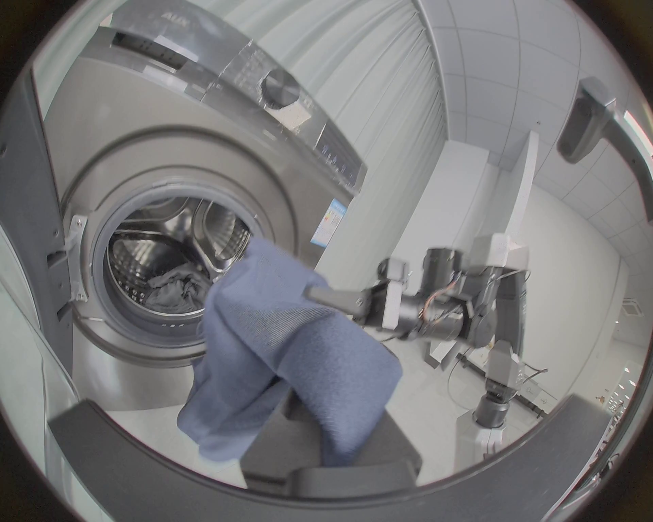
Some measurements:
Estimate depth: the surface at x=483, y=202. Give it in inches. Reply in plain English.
Looking through the camera, the surface at x=483, y=202 is about 78 inches away.
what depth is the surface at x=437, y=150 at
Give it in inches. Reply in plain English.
The surface at x=437, y=150 appears at a camera distance of 82 inches.
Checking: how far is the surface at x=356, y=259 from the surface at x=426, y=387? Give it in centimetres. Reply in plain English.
Between the surface at x=356, y=259 and the surface at x=426, y=387, the distance is 137 centimetres.
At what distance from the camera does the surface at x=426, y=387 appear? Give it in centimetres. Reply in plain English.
The z-distance from the camera to the surface at x=426, y=387 is 111 centimetres.
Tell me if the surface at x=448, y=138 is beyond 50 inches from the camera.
yes
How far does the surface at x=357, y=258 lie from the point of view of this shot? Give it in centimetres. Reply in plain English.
From the viewpoint of this photo, the surface at x=357, y=258 is 185 centimetres away.
